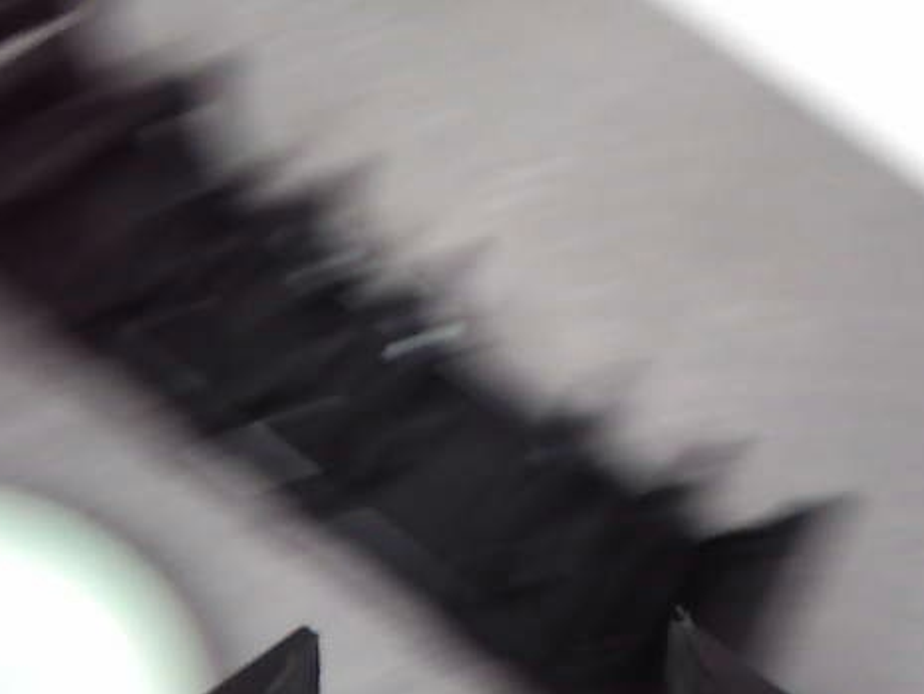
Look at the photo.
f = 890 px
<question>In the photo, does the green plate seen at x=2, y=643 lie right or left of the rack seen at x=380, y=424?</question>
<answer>left</answer>
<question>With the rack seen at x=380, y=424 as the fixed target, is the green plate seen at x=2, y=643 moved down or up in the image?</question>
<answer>up</answer>
